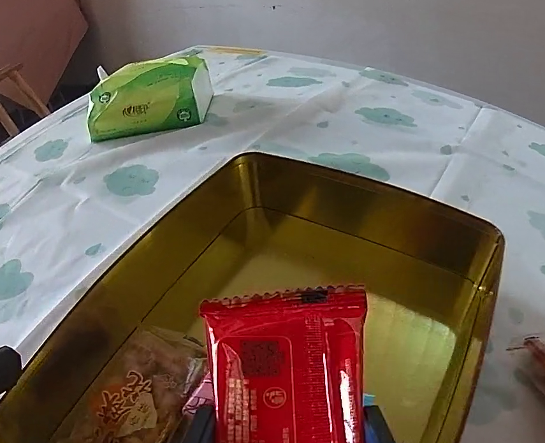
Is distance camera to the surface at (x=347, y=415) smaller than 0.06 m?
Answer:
no
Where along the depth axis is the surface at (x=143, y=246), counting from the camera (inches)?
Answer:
approximately 8.1 in
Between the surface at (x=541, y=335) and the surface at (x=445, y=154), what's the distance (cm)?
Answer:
approximately 20.7 cm
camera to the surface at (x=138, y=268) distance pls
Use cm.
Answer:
approximately 20.5 cm
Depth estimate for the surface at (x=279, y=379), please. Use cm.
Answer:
approximately 11.2 cm
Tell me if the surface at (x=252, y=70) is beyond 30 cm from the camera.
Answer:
yes
